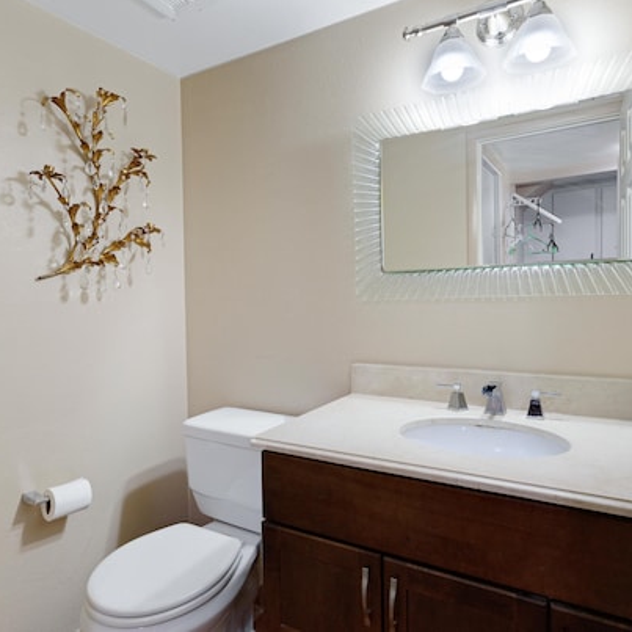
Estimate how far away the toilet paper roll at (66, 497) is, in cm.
153.1
